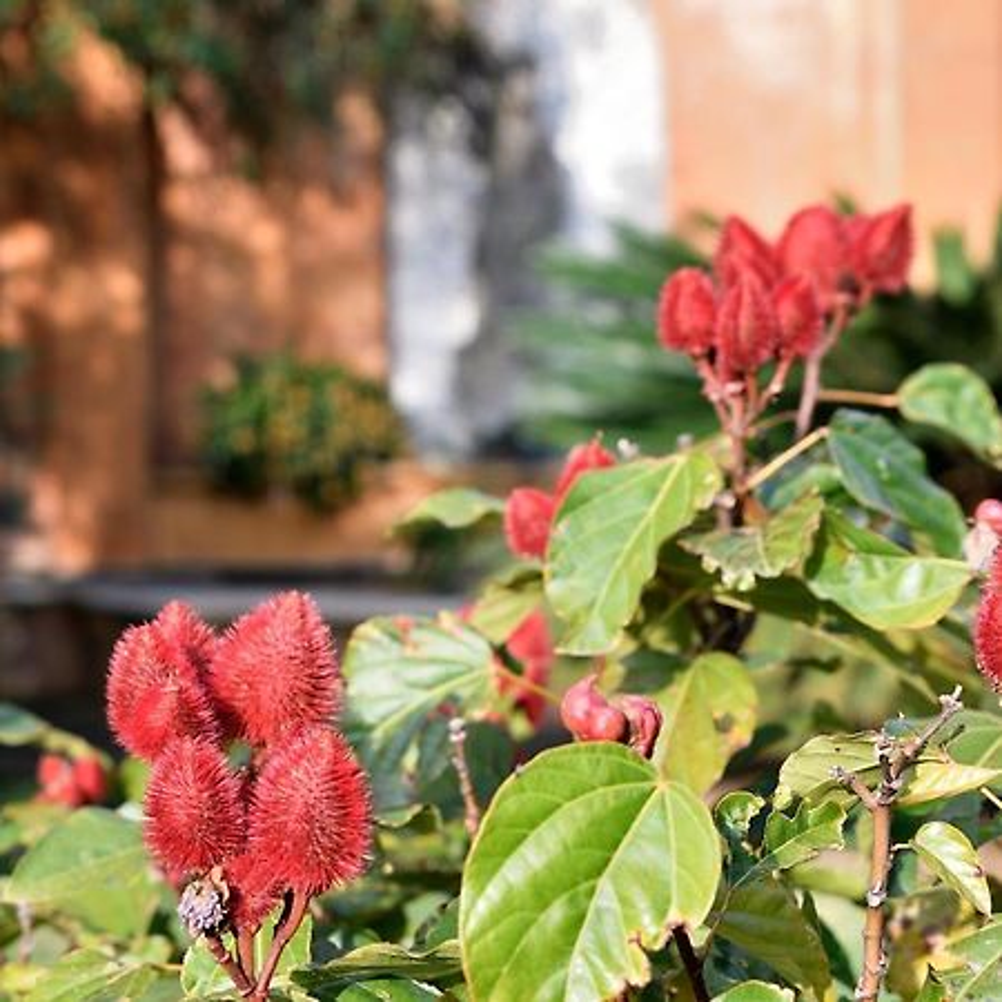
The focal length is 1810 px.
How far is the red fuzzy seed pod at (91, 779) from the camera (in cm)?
120.3
